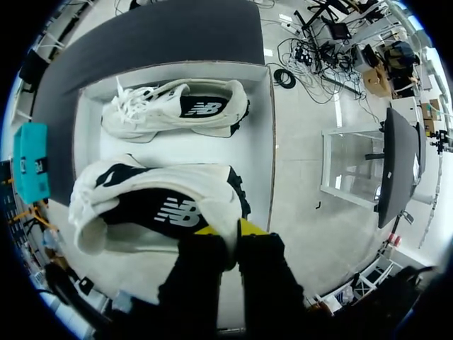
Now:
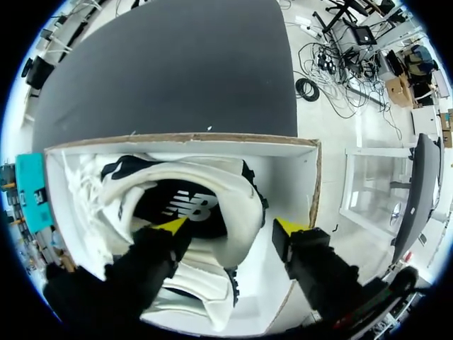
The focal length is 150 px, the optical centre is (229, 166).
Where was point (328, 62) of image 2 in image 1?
[305, 55]
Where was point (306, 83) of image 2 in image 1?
[284, 73]
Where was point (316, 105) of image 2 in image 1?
[293, 92]
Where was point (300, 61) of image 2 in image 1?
[279, 54]
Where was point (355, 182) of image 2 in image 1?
[334, 161]
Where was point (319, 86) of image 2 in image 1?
[296, 75]
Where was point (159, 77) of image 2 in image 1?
[179, 51]
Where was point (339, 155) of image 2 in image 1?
[316, 136]
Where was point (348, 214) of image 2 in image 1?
[329, 190]
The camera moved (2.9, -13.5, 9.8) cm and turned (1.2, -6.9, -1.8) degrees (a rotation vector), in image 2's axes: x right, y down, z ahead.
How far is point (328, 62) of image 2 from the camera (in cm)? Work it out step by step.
Match in image 1: (305, 55)
Lens distortion: too large to triangulate
Depth by eye ≈ 83.5 cm
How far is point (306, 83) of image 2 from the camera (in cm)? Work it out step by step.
Match in image 1: (284, 73)
Lens distortion: too large to triangulate
Depth by eye ≈ 90.9 cm
